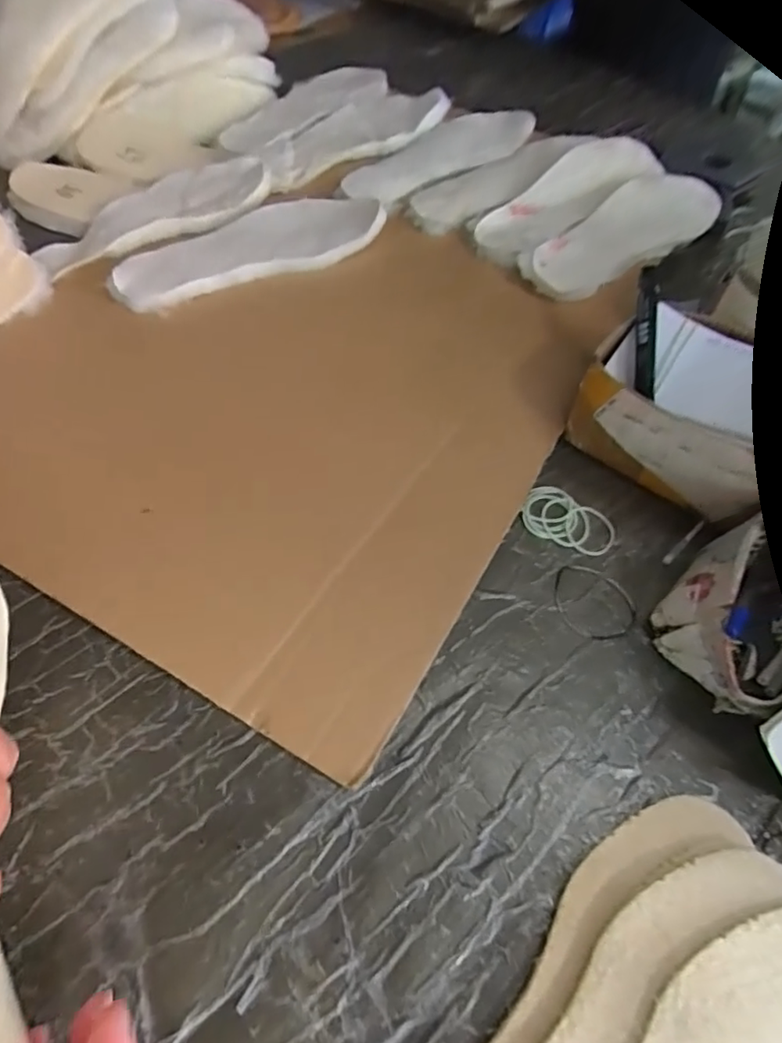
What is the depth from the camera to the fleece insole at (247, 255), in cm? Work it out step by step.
Opposite edges: (108, 285), (386, 213)
Real span across the line of sight: about 29.8 cm
Apparent span = sqrt((386 - 108)^2 + (285 - 213)^2) = 287 px
Focal length: about 590 px
Depth = focal length * real span / apparent span = 590 * 29.8 / 287 = 61.3 cm
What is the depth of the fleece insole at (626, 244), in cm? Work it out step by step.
Opposite edges: (535, 286), (708, 184)
Real span across the line of sight: about 21.7 cm
Apparent span = sqrt((708 - 535)^2 + (286 - 184)^2) = 201 px
Depth = focal length * real span / apparent span = 590 * 21.7 / 201 = 63.7 cm
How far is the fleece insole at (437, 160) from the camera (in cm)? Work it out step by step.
Opposite edges: (349, 198), (532, 113)
Real span across the line of sight: about 24.6 cm
Apparent span = sqrt((532 - 349)^2 + (198 - 113)^2) = 202 px
Depth = focal length * real span / apparent span = 590 * 24.6 / 202 = 71.9 cm
